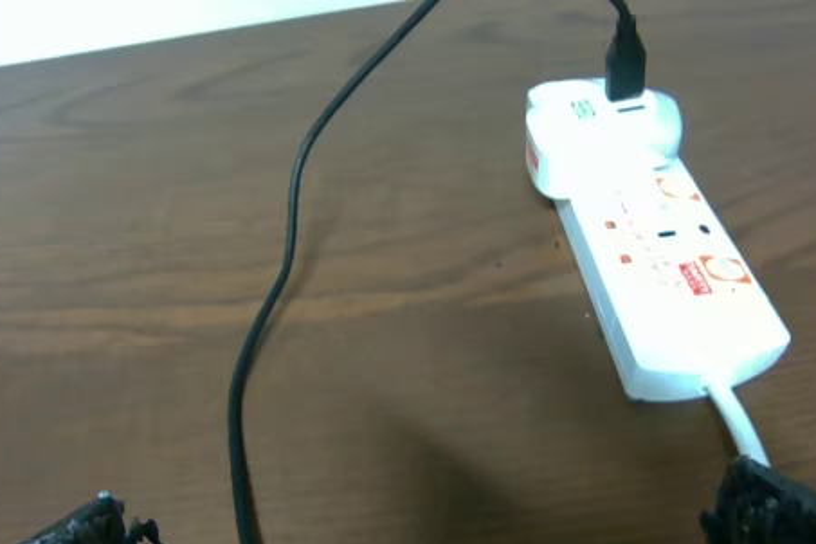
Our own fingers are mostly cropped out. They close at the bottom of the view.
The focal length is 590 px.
Question: From the tips of the fingers, how far forward along the approach axis is the white adapter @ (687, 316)?
Answer: About 13.9 centimeters.

Question: How far laterally do the gripper fingers have to travel to be aligned with the white adapter?
Answer: Right: 11.2 centimeters.

